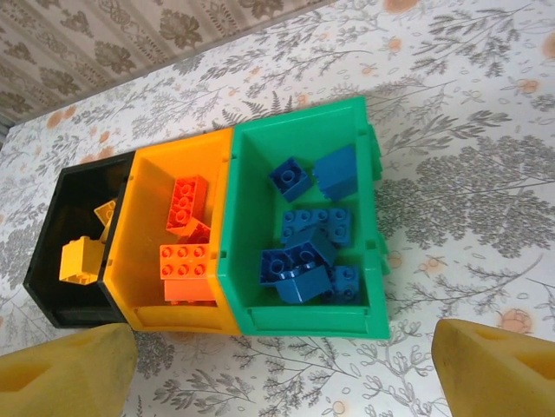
Input: Give me the fingertip distance to the containers at column 299, row 130.
(1) 23.0 cm (2) 49.9 cm
Output: 1
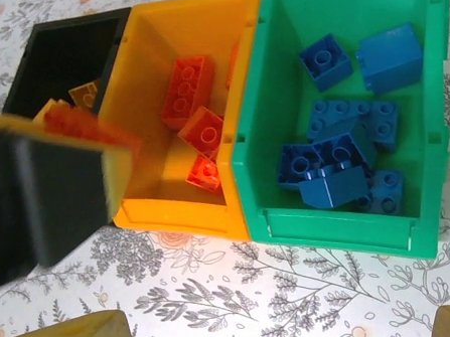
Input: Give me the fingertip distance to the green bin at column 354, row 227.
(1) 7.8 cm (2) 15.4 cm
Output: 2
